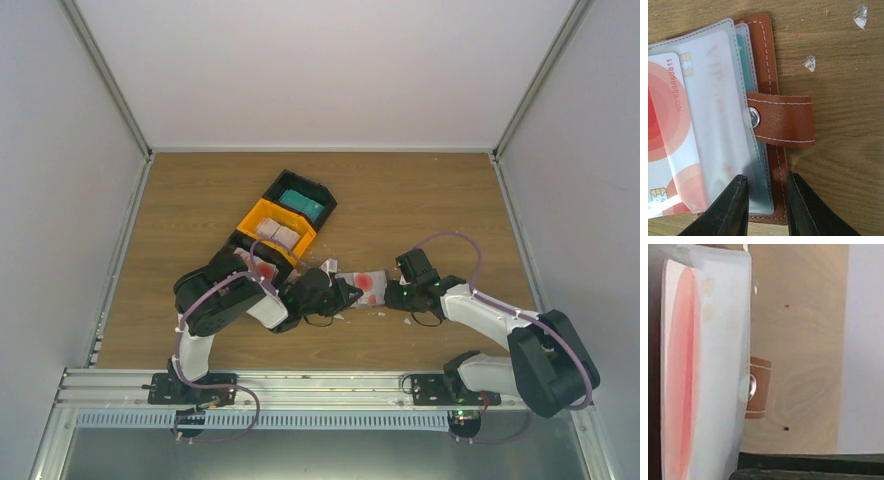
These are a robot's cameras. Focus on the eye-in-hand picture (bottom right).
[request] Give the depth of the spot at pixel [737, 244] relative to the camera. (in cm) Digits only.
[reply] 17.9
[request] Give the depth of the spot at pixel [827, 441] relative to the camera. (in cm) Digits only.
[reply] 45.1
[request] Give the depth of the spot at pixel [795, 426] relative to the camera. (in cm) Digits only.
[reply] 30.2
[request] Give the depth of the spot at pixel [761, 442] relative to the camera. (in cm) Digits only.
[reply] 22.7
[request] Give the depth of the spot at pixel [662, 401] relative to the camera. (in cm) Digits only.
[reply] 10.1
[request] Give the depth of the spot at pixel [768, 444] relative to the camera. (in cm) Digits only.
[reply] 23.9
